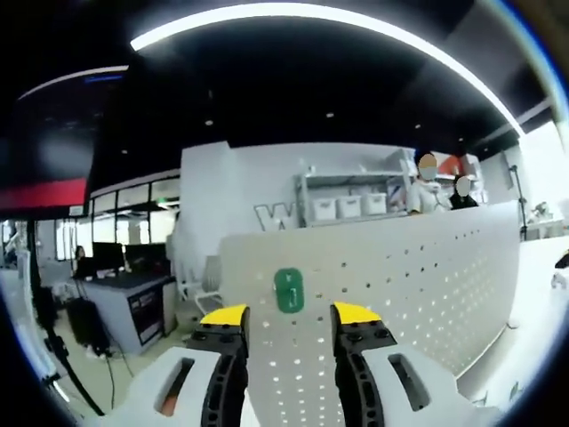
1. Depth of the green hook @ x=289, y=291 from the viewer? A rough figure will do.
0.16m from the camera.
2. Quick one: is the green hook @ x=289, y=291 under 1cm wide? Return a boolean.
false
